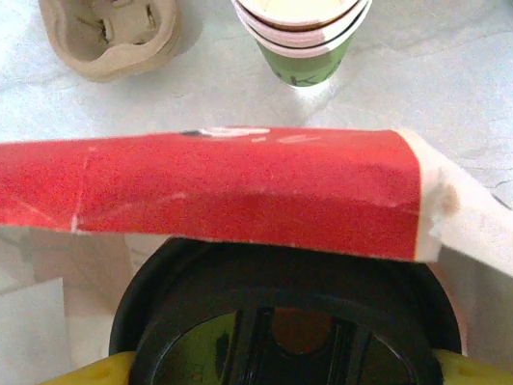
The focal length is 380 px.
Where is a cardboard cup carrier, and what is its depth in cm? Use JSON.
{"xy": [111, 34], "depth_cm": 33.4}
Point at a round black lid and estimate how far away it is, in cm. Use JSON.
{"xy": [284, 367], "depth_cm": 8.1}
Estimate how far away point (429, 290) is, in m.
0.087
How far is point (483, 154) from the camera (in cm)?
32.8
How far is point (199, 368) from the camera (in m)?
0.079
